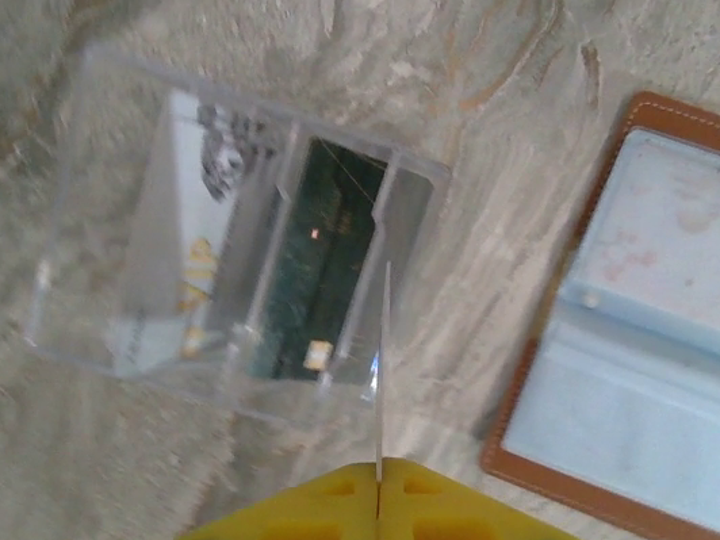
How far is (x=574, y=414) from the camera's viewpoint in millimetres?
200

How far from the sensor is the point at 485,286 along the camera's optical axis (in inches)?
8.46

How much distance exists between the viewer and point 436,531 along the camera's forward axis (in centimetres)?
6.8

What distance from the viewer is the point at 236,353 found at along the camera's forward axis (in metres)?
0.204

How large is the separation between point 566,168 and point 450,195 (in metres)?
0.046

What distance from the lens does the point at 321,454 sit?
0.234m

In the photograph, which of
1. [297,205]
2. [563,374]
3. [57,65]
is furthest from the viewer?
[57,65]

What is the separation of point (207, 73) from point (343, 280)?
0.356 feet

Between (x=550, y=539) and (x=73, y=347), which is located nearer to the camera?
(x=550, y=539)

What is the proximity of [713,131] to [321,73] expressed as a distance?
149 mm

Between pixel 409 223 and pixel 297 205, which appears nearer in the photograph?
pixel 297 205

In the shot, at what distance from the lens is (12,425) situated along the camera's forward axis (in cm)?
25.9

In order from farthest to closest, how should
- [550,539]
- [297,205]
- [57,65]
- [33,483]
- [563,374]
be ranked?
[33,483]
[57,65]
[563,374]
[297,205]
[550,539]

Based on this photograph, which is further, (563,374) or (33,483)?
(33,483)

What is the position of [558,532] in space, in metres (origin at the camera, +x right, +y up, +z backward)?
(0.025, -0.033, -0.064)

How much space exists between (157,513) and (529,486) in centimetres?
17.4

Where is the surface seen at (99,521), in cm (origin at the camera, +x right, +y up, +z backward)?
(-12.9, -12.4, -25.7)

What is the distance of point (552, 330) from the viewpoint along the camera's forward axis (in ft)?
0.654

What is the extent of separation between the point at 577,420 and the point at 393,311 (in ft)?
0.274

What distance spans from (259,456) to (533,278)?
14.4cm

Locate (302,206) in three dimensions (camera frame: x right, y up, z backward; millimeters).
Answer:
(-19, 21, -178)

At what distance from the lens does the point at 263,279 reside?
19.6 centimetres

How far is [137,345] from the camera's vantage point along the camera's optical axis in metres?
0.175
